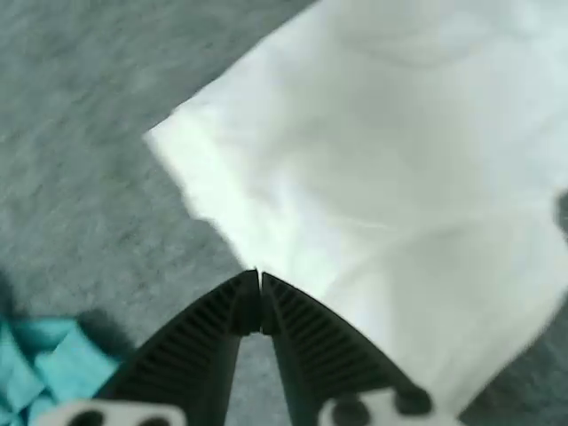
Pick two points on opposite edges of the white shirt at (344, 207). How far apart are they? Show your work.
Physical span ≈ 19.0 cm
Endpoints: (187, 207), (556, 207)
Apparent span = 556 − 187 = 369 px
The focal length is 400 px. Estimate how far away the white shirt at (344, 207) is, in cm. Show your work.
Distance = focal length × physical span ÷ apparent span = 400 × 19.0 ÷ 369 = 20.6 cm
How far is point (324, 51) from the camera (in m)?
0.207
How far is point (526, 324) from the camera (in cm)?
20.6
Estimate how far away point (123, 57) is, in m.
0.221
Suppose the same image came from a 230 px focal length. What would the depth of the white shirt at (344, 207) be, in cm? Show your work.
Distance = focal length × physical span ÷ apparent span = 230 × 19.0 ÷ 369 = 11.8 cm
